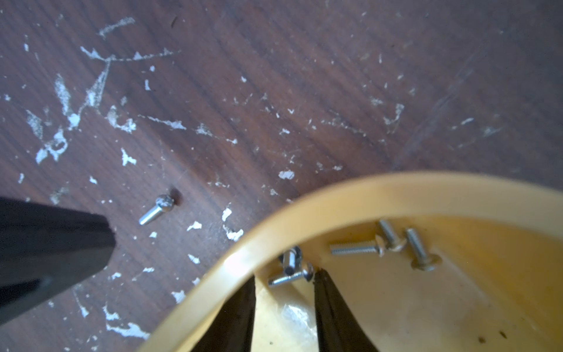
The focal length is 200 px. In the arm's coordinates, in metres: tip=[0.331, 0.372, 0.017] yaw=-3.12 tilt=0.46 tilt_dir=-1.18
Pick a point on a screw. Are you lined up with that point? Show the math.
Screw: at (165, 202)
Going straight down, the gripper lands at: (283, 281)
Offset right in the image ≈ -0.067 m
Offset up in the image ≈ 0.034 m
Image right, in the arm's axes = (cos(yaw), sin(yaw)) = (cos(-3.12), sin(-3.12)) = (-1.000, -0.022)
Image up, in the arm's axes = (-sin(yaw), cos(yaw)) = (0.022, -1.000)
Move = offset right * image right + offset up * image up = -0.067 * (-1.000, -0.022) + 0.034 * (0.022, -1.000) = (0.068, -0.033) m
New position = tip + move = (0.331, 0.372) + (0.068, -0.033) = (0.399, 0.339) m
Distance to move = sqrt(0.068^2 + (-0.033)^2) = 0.076 m
Lined up (within 0.02 m)? 0.076 >= 0.02, so no
